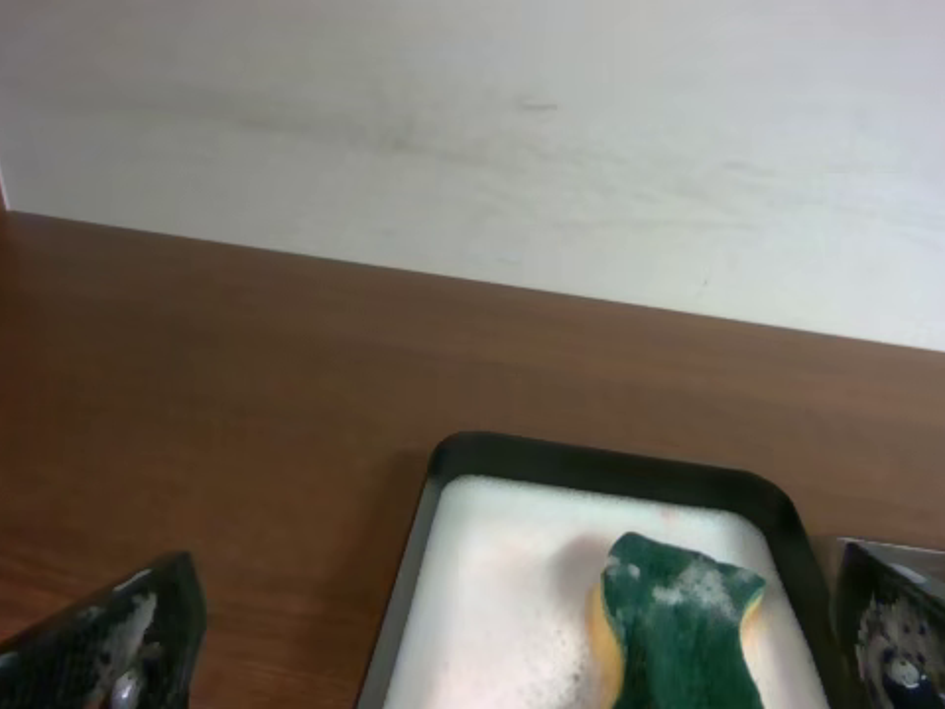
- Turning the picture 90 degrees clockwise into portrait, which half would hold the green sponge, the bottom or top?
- Bottom.
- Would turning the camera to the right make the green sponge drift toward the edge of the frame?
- No.
